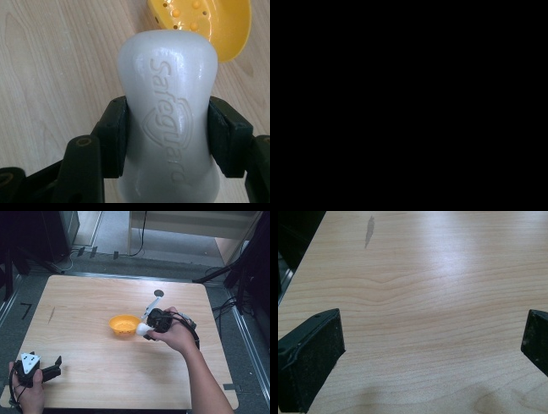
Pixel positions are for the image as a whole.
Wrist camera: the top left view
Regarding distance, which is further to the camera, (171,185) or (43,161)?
(43,161)

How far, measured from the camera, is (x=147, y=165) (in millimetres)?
70

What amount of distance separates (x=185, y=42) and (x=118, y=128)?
0.134 ft

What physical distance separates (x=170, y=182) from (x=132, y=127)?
0.086ft

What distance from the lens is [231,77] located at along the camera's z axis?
0.615 feet

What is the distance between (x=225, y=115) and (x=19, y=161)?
20.7cm

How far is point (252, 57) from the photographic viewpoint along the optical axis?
0.187 m

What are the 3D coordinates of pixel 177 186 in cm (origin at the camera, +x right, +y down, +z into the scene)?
(1.6, 3.2, 6.7)

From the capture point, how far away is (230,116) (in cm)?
6.9

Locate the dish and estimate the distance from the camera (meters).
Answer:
(221,25), 0.143 meters

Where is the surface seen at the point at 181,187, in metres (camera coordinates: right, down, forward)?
(0.017, 0.032, 0.067)

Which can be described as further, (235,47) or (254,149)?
(235,47)

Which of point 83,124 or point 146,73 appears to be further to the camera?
point 83,124

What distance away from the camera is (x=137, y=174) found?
72mm

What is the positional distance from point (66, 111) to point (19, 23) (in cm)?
10.7

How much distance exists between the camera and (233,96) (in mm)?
186

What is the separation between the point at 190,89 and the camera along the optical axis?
6.7 centimetres

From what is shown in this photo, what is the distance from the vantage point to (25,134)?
0.199 m
